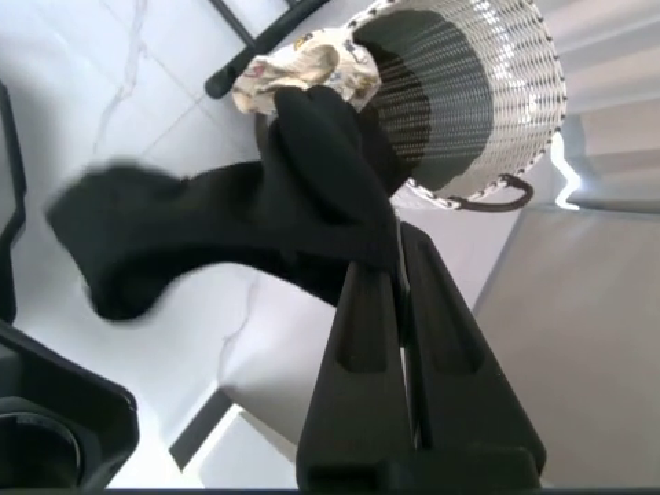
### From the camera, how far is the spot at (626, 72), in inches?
45.0 in

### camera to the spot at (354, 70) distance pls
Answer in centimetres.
46.8 cm

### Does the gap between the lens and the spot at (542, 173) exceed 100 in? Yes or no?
no

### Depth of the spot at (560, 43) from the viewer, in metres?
1.189 m

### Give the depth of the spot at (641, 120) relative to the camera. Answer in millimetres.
1219 mm

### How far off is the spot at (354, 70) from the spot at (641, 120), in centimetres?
116.1 cm

